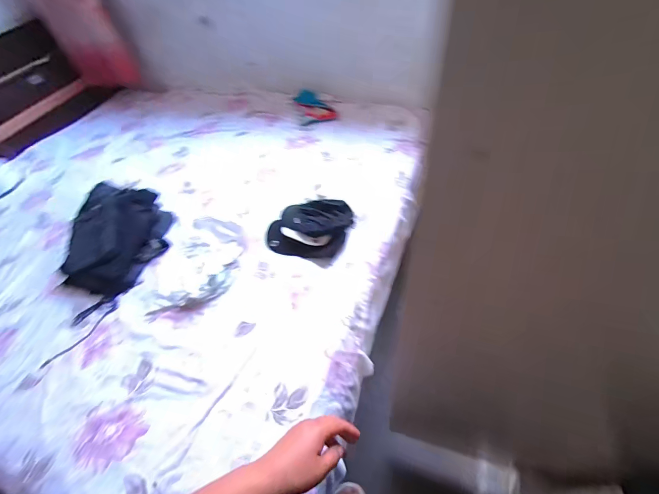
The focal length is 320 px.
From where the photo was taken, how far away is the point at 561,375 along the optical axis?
712mm

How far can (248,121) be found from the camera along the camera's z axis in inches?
67.46

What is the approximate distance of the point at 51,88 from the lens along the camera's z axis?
82.67 inches

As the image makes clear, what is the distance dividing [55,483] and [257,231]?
2.653ft

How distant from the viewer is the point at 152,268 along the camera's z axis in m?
1.082

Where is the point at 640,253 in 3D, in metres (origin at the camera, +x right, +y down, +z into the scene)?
(0.587, 0.013, 0.600)

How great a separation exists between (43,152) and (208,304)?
1.454 metres

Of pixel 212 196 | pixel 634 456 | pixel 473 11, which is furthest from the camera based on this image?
pixel 212 196

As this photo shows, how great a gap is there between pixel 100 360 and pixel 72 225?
564mm

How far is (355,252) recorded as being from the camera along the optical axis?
1049 mm

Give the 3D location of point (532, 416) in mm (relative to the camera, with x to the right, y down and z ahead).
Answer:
(518, 431, 810)

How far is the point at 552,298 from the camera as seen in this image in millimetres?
724

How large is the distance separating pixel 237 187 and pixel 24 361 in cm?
87.1

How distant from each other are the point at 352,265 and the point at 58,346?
3.017ft

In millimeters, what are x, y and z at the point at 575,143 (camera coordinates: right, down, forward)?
(546, -229, 705)

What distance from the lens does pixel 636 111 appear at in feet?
2.045

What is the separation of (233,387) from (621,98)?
1.079 metres

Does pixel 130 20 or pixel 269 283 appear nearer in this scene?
pixel 269 283

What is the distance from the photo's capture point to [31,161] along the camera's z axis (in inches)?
61.61

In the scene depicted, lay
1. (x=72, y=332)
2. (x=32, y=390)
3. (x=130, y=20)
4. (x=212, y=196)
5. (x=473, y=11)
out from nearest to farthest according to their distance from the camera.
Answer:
(x=473, y=11) → (x=32, y=390) → (x=72, y=332) → (x=212, y=196) → (x=130, y=20)

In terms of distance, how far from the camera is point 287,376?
0.821m

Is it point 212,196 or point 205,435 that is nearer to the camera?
point 205,435

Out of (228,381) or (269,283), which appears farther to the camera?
(269,283)
